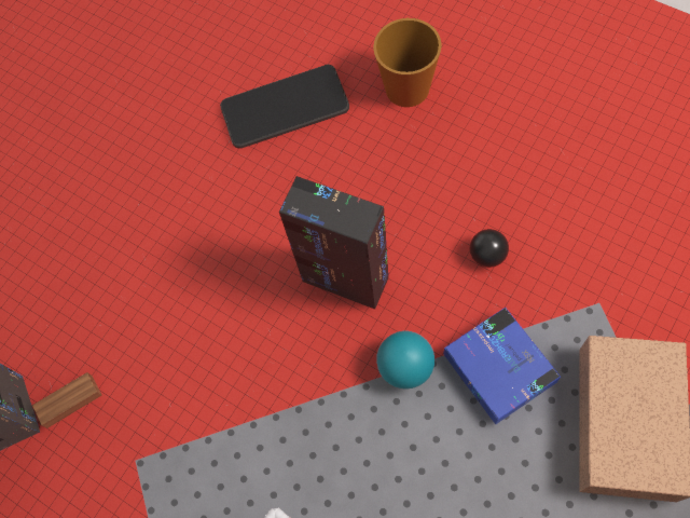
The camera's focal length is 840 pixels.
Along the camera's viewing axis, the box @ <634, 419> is 76.9 cm out.
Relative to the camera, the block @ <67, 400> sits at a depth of 84.7 cm.
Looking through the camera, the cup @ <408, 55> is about 95.8 cm away.
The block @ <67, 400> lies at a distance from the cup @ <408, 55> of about 52.9 cm.
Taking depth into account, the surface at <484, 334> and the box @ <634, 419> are 15.6 cm apart.
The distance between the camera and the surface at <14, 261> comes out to 92.9 cm.
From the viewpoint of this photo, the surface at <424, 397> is 84.0 cm away.
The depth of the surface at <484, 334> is 83.3 cm.
